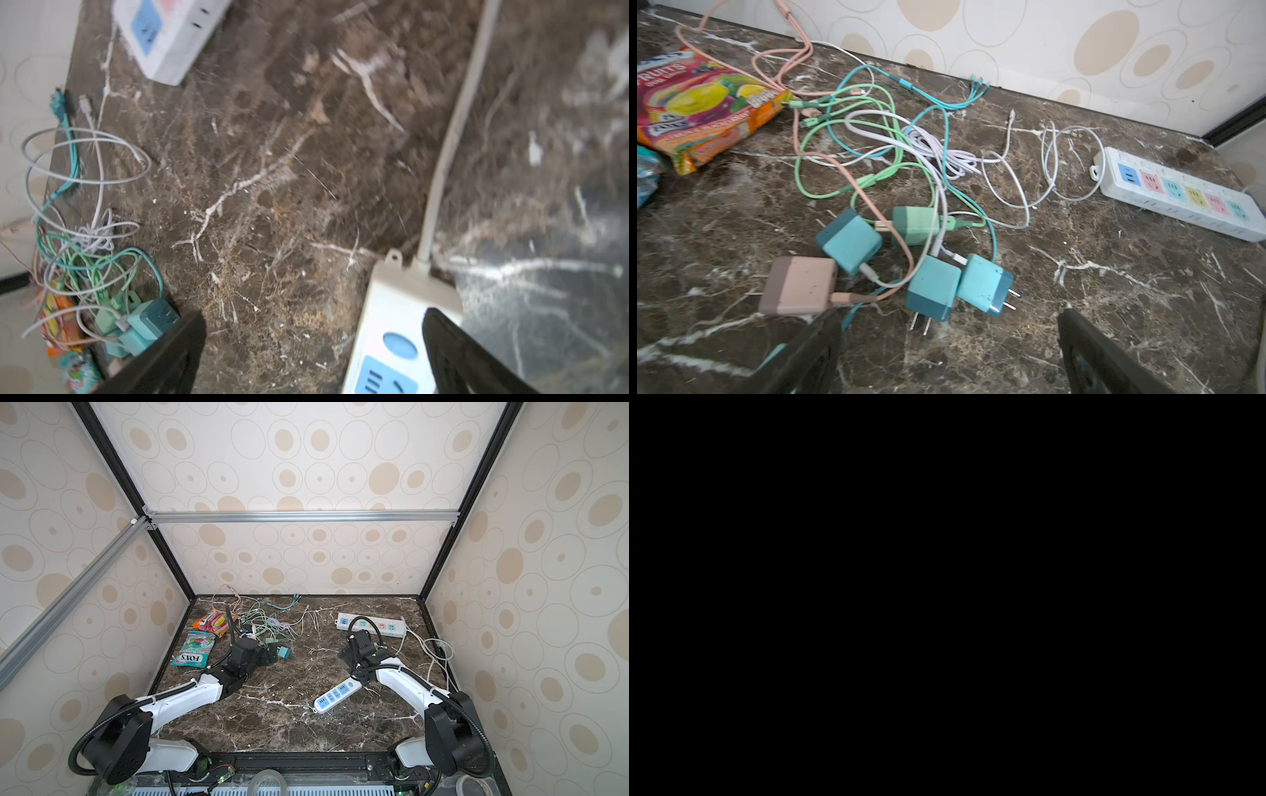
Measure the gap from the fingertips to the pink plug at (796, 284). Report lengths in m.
0.145m
